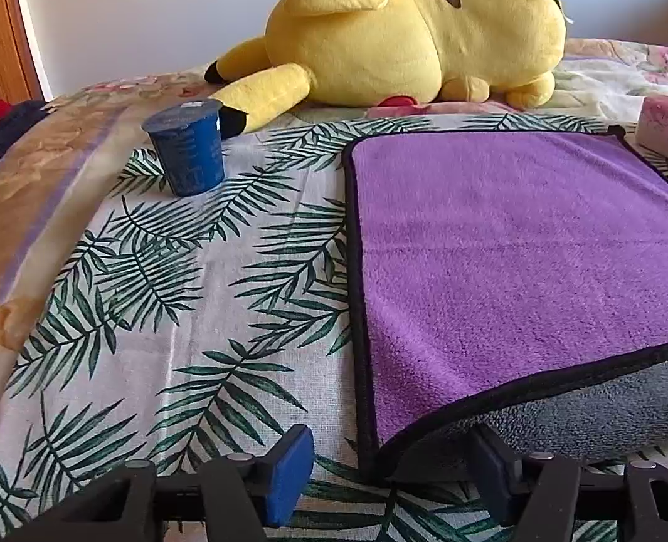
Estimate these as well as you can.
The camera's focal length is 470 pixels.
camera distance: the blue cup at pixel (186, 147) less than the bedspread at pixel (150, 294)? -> No
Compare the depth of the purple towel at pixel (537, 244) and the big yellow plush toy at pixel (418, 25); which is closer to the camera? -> purple towel
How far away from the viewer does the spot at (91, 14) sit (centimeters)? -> 131.1
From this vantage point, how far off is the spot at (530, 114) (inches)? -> 17.9
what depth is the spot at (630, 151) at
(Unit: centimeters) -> 38.4
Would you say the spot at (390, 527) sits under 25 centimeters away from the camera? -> Yes
